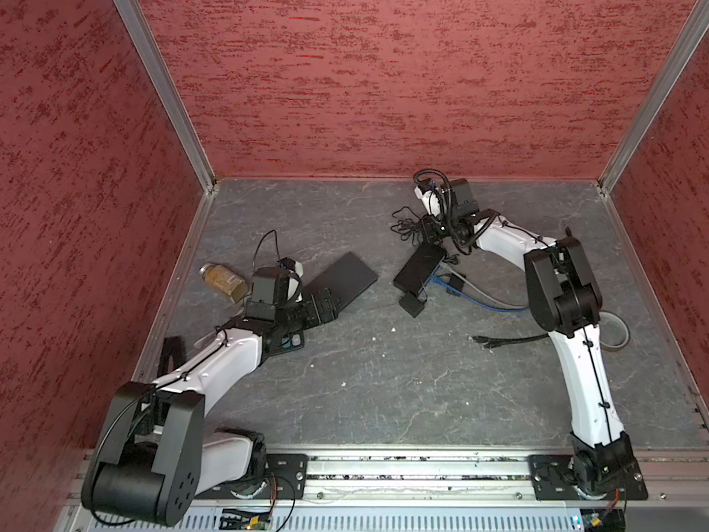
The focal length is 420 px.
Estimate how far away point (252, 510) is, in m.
0.738
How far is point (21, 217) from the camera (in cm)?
63.6
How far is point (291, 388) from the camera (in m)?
0.858
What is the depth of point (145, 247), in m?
0.957
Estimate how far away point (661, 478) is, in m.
0.770
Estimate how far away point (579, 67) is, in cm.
99.3
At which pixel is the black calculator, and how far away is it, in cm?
(293, 338), 90.7 cm
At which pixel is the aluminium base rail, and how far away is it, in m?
(708, 481), 0.769 m
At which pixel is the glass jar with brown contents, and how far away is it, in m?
(230, 284), 0.957 m
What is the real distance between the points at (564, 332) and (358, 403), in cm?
43.4
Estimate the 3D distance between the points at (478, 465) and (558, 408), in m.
0.202
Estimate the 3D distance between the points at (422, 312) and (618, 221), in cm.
68.3
